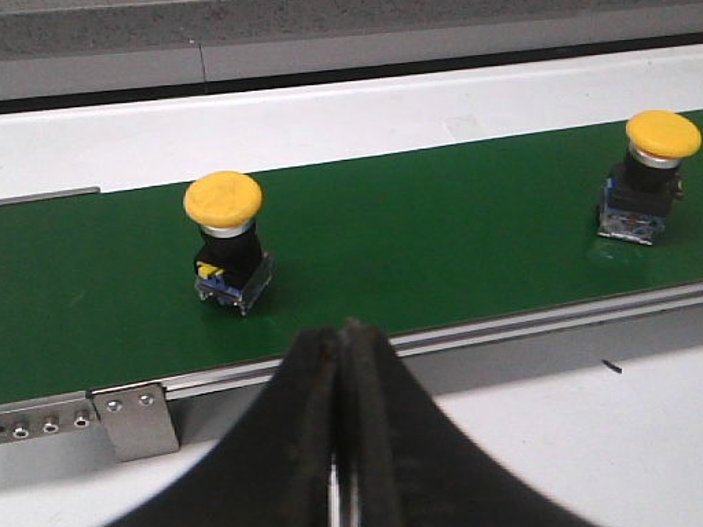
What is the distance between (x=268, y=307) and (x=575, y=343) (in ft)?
0.677

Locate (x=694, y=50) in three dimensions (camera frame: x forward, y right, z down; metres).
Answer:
(0.691, 0.351, -0.219)

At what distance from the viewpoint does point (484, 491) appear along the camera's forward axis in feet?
0.234

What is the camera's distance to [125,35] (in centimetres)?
56.7

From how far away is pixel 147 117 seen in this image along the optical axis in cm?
60.0

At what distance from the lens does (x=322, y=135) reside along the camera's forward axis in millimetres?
590

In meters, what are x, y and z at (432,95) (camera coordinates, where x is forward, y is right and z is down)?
(0.632, 0.077, -0.159)

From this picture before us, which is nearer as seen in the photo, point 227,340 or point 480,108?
point 227,340

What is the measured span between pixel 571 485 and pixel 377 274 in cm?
15.6

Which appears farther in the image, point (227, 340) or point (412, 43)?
point (412, 43)

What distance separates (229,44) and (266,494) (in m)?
0.578

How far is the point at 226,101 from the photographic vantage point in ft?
2.035

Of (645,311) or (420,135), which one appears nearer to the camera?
(645,311)

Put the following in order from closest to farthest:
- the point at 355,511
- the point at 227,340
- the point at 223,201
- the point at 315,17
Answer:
the point at 355,511
the point at 223,201
the point at 227,340
the point at 315,17

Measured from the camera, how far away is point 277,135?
1.930 feet

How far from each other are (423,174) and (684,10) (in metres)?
0.400

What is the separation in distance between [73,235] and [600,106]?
473 millimetres

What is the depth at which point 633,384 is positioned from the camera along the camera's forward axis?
427 mm

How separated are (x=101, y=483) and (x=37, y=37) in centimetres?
37.6

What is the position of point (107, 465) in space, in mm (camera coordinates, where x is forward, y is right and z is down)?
(386, -136, 113)

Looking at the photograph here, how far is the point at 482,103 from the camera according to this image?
625mm

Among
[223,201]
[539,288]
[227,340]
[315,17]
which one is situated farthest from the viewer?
[315,17]

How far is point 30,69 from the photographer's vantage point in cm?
57.7
